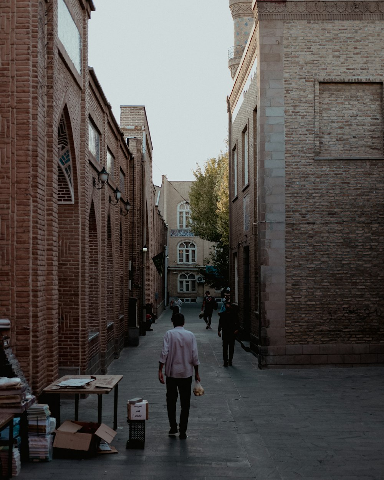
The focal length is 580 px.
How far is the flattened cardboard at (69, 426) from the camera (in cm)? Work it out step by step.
Endpoints: (60, 426), (81, 428)
Physical size ~ 25.8 cm
Size in the image = sqrt((81 - 60)**2 + (428 - 426)**2) = 21 px
Depth = focal length * physical size / size in the image = 580 * 25.8 / 21 = 712.6 cm
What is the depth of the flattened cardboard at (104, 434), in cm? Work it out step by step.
Endpoints: (97, 428), (113, 438)
Physical size ~ 23.4 cm
Size in the image = sqrt((113 - 97)**2 + (438 - 428)**2) = 19 px
Depth = focal length * physical size / size in the image = 580 * 23.4 / 19 = 714.3 cm
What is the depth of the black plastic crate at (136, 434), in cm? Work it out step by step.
Endpoints: (136, 420), (135, 449)
Physical size ~ 36.5 cm
Size in the image = sqrt((136 - 135)**2 + (449 - 420)**2) = 29 px
Depth = focal length * physical size / size in the image = 580 * 36.5 / 29 = 730.0 cm
